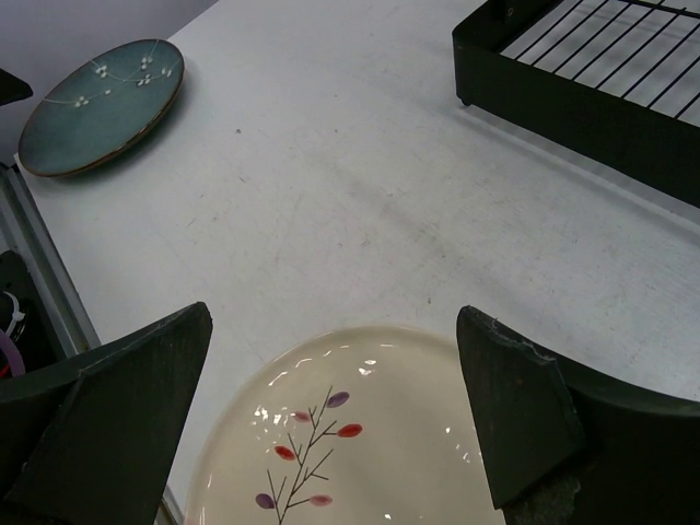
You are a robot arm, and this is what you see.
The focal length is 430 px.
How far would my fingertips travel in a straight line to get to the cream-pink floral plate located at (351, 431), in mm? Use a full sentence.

The distance from the fingertips to the cream-pink floral plate located at (351, 431) is 125 millimeters.

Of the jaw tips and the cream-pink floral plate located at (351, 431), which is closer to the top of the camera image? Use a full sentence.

The jaw tips are nearer the top of the camera image than the cream-pink floral plate located at (351, 431).

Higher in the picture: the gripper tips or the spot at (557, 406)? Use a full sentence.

In the picture, the gripper tips appear higher than the spot at (557, 406).

